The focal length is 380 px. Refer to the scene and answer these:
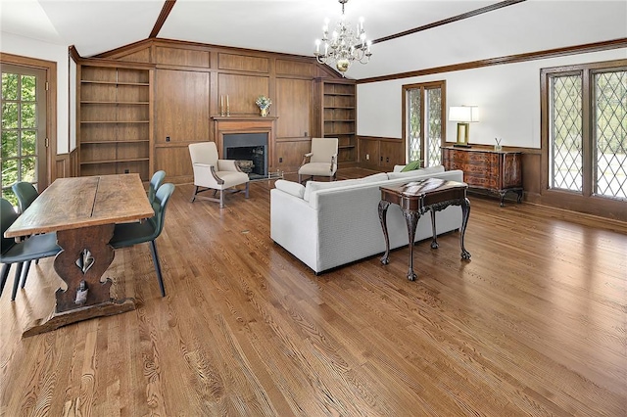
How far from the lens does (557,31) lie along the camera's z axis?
4902 millimetres

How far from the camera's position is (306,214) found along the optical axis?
323 cm

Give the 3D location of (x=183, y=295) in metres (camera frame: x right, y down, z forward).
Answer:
(-0.96, 0.64, 2.81)

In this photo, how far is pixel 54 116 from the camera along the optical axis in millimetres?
4688

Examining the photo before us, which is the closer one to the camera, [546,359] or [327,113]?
[546,359]

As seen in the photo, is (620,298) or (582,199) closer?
(620,298)

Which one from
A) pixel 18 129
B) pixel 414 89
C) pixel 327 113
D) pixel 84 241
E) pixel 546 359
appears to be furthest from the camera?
pixel 327 113

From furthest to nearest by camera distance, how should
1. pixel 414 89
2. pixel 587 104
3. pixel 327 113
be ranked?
pixel 327 113 → pixel 414 89 → pixel 587 104

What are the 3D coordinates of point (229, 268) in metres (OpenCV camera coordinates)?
(-0.73, 0.53, 3.33)

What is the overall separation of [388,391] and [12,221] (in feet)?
8.76

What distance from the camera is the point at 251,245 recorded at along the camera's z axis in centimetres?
397

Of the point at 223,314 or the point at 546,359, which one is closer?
the point at 546,359

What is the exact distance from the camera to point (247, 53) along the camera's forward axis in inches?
305

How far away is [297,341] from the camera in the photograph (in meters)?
2.21

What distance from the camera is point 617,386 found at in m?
1.79

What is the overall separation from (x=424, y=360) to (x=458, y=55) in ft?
19.1

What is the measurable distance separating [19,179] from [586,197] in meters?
7.00

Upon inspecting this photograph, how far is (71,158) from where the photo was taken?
5.41 meters

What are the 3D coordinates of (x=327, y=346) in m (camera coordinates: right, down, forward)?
(0.08, 0.78, 2.15)

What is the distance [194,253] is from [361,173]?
5611 millimetres

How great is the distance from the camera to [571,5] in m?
4.35

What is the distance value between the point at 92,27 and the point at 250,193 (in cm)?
319

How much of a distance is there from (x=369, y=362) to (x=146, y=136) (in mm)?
6502
